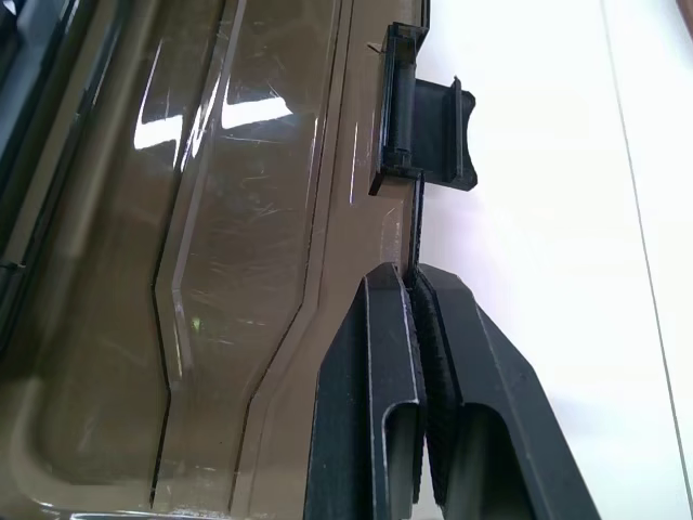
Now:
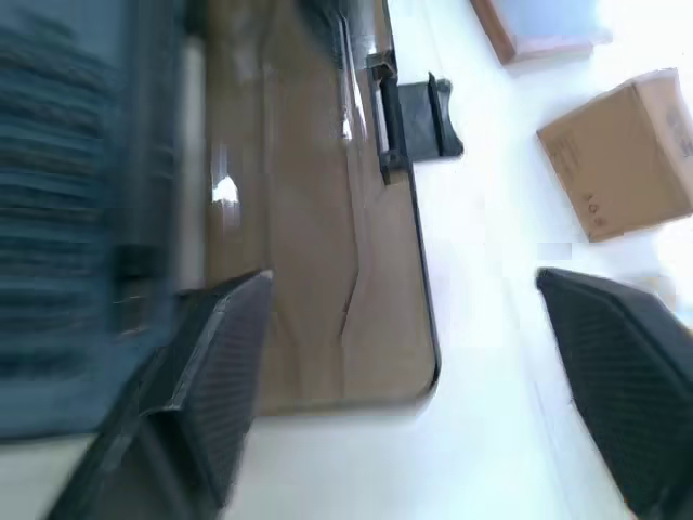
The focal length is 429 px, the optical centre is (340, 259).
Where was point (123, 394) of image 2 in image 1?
on the gripper
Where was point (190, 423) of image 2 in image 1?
on the gripper
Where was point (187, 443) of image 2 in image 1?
on the gripper
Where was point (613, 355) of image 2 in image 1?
on the gripper
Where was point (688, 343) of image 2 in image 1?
on the gripper
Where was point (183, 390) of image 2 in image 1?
on the gripper
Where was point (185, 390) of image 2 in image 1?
on the gripper
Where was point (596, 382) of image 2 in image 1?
on the gripper
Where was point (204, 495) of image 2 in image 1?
on the gripper
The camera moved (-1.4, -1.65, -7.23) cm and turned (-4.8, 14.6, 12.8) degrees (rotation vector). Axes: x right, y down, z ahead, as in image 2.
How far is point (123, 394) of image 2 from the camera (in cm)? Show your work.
In image 1: it moves with the camera, so can't triangulate
Depth ≈ 5.9 cm
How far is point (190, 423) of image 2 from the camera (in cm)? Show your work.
In image 1: it moves with the camera, so can't triangulate
Depth ≈ 5.9 cm
